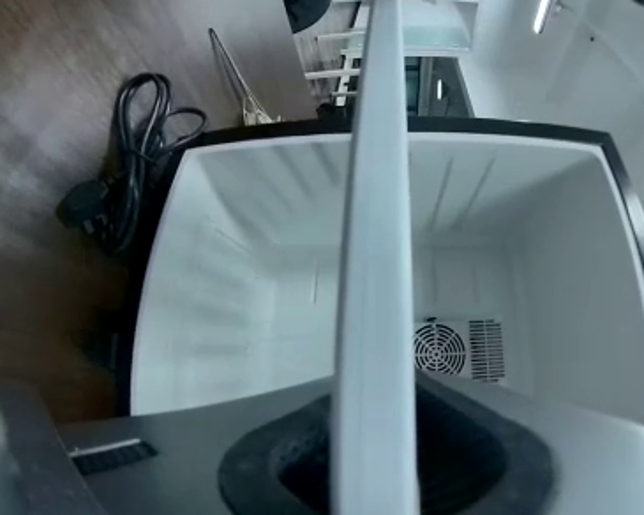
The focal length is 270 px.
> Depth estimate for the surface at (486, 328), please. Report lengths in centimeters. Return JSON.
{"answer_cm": 29.8}
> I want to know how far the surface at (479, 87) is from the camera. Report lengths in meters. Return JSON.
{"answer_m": 2.962}
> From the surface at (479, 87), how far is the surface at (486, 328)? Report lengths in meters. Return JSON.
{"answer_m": 4.193}
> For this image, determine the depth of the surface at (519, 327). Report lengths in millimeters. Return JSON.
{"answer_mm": 284}
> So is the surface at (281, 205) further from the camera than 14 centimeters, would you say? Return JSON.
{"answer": true}
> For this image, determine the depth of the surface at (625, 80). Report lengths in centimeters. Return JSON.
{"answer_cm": 123.9}
